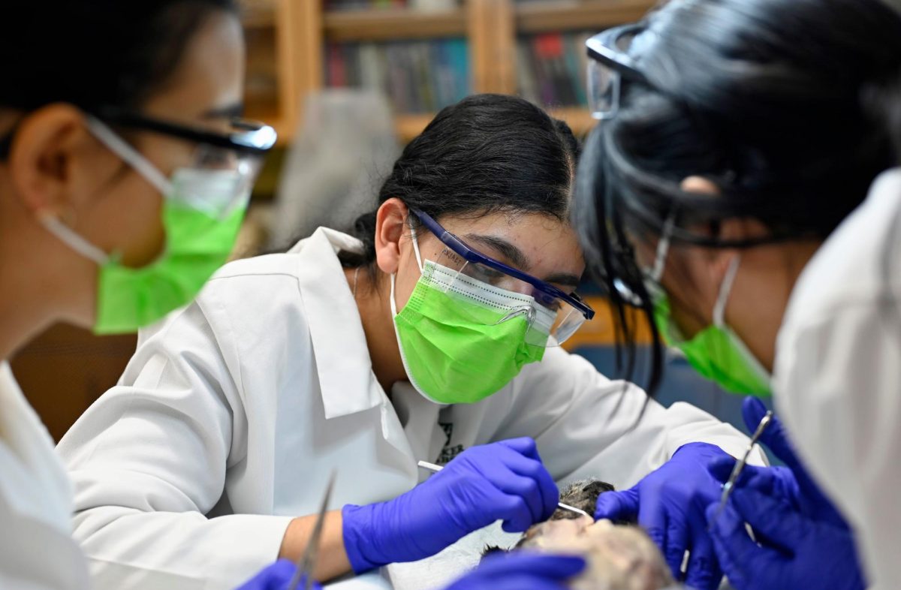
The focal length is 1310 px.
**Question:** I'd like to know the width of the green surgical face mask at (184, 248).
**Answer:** 5.6 inches

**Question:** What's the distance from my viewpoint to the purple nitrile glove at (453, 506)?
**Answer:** 41.7 inches

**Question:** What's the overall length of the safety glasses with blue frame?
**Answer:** 7.1 inches

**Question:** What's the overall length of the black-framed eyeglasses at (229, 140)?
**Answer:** 4.8 inches

